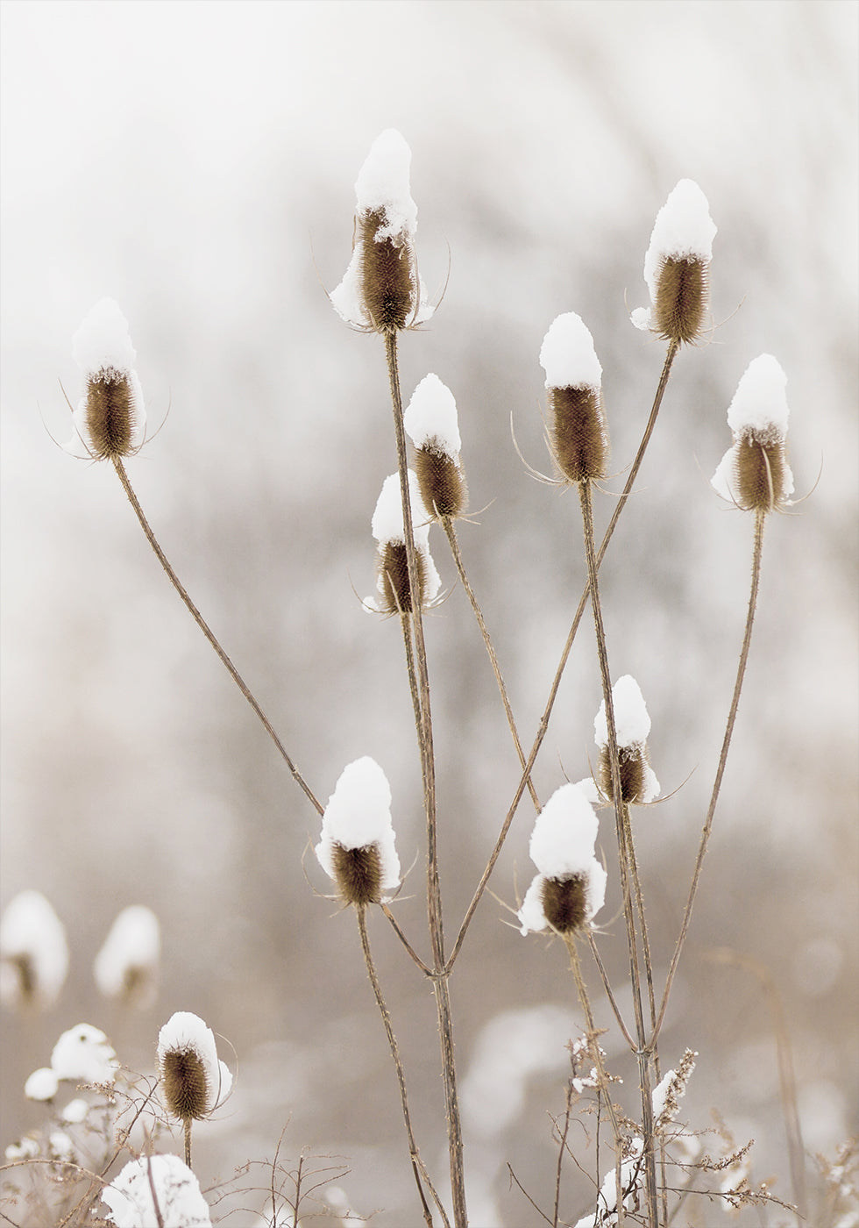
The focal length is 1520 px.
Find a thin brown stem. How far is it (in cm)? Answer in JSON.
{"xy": [720, 765], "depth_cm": 70.0}
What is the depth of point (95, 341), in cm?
74.4
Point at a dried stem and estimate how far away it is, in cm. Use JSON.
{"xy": [211, 634], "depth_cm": 74.3}
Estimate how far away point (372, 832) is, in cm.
67.6
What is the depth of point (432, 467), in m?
0.762
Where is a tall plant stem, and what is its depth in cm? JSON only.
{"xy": [566, 651], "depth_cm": 71.2}
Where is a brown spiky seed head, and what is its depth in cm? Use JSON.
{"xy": [386, 275], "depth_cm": 70.7}
